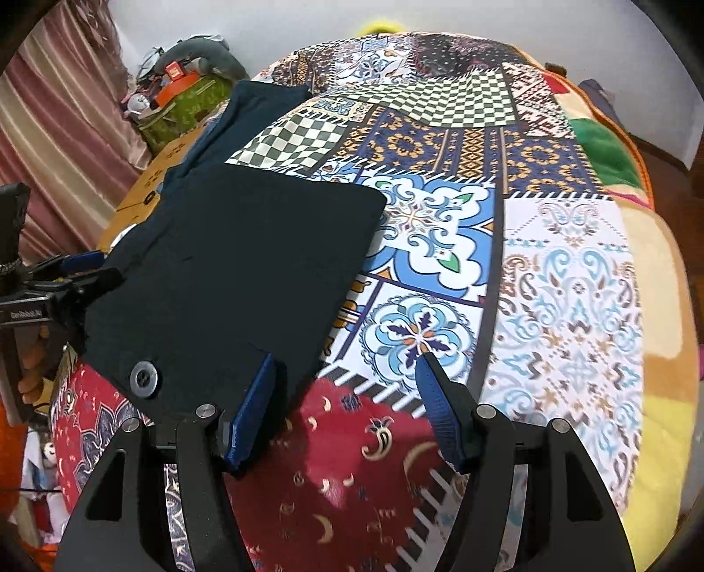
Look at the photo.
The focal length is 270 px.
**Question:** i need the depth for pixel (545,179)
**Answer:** It's roughly 17.1 centimeters from the lens.

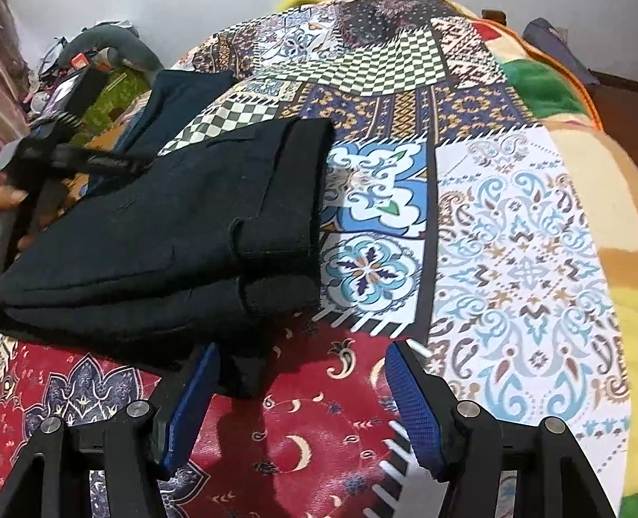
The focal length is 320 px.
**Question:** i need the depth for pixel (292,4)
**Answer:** It's roughly 110.3 centimeters from the lens.

